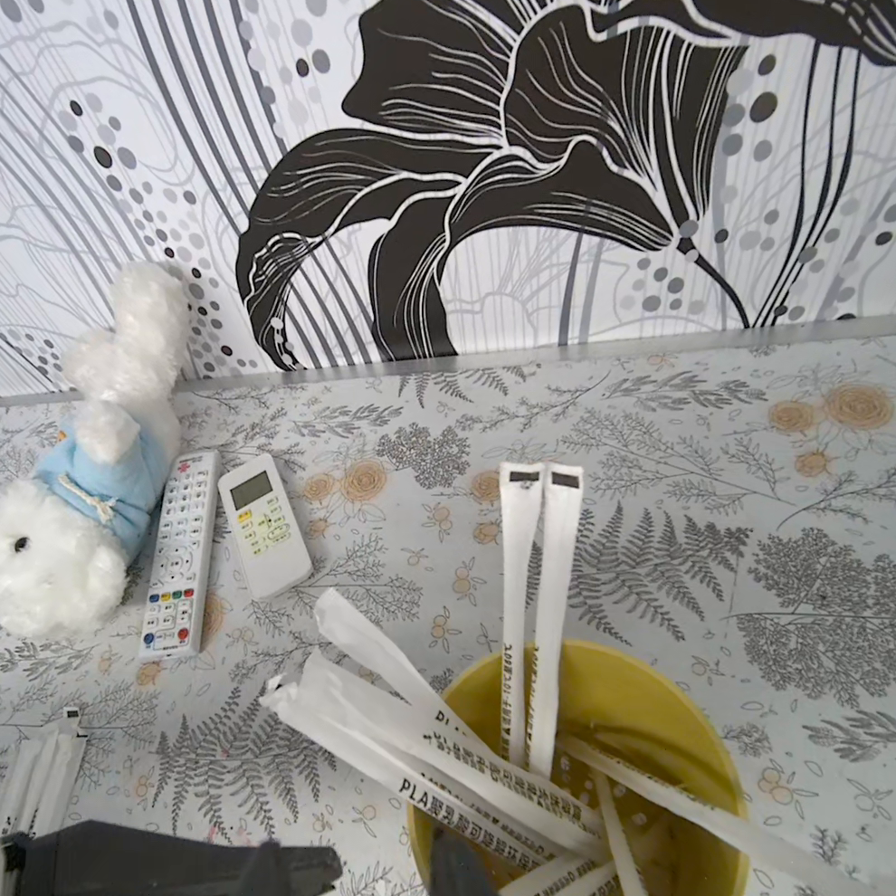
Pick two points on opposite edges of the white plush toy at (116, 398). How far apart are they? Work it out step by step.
Real size ≈ 30.2 cm
Opposite edges: (22, 634), (168, 271)
Apparent size = √((168 − 22)² + (634 − 271)²) = 391 px
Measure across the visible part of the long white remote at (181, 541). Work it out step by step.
Real size ≈ 17.6 cm
Opposite edges: (169, 656), (191, 453)
Apparent size = √((191 − 169)² + (656 − 453)²) = 204 px
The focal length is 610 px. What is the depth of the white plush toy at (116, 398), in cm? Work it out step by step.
Depth = focal length × real size ÷ apparent size = 610 × 30.2 ÷ 391 = 47.1 cm
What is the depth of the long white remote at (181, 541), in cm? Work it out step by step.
Depth = focal length × real size ÷ apparent size = 610 × 17.6 ÷ 204 = 52.6 cm
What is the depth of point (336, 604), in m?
0.220
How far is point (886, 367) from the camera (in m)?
0.428
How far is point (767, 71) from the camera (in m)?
0.366
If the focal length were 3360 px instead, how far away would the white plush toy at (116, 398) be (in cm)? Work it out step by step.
Depth = focal length × real size ÷ apparent size = 3360 × 30.2 ÷ 391 = 259.5 cm
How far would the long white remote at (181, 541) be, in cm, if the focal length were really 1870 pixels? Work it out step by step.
Depth = focal length × real size ÷ apparent size = 1870 × 17.6 ÷ 204 = 161.3 cm
